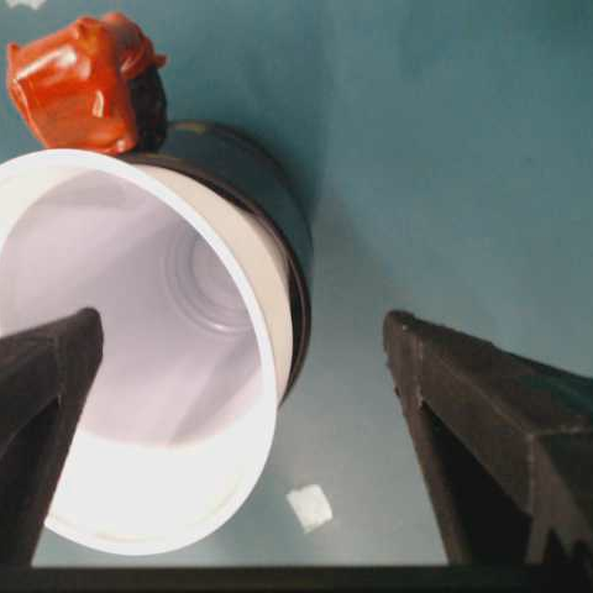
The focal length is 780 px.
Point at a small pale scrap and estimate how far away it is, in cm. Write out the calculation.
Position in the image: (310, 505)
Endpoints: (297, 513), (327, 498)
Apparent size = √((327 - 297)² + (513 - 498)²) = 34 px
Physical size ≈ 1.2 cm
Depth = focal length × physical size / apparent size = 780 × 1.2 / 34 = 27.5 cm
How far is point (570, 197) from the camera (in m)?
0.220
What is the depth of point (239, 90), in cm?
21.4
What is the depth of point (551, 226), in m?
0.223
